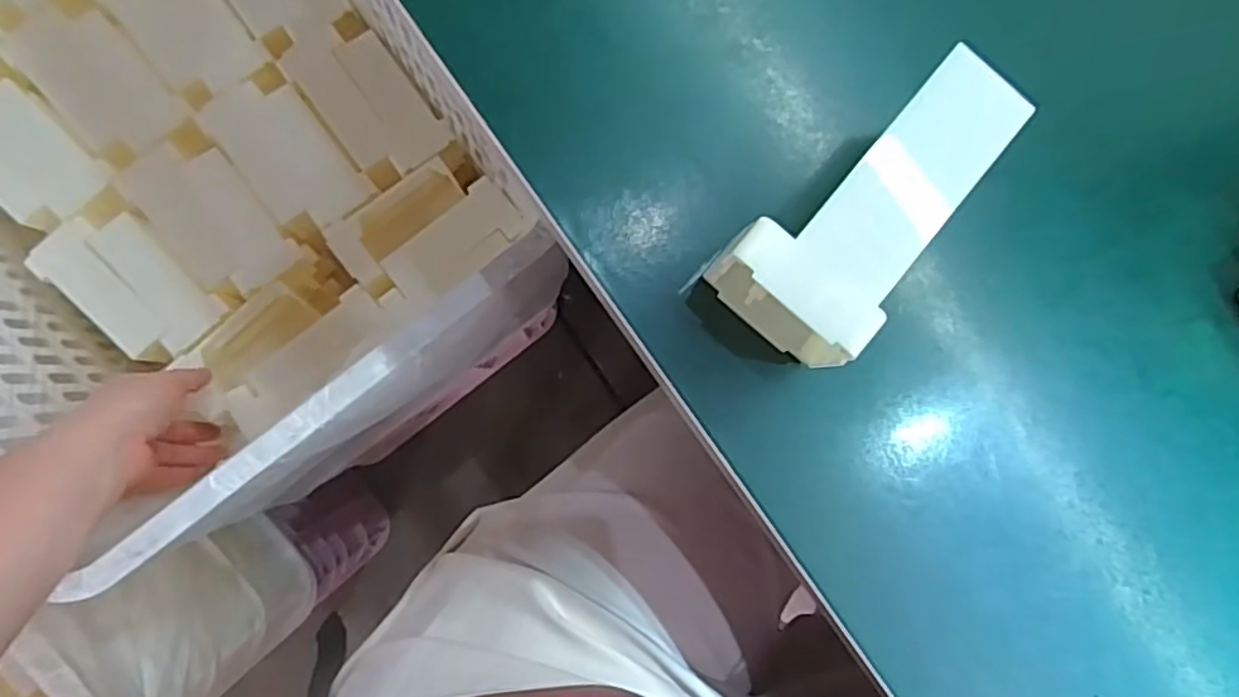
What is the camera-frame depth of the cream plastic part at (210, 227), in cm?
55.0
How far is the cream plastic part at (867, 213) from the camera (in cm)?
25.7
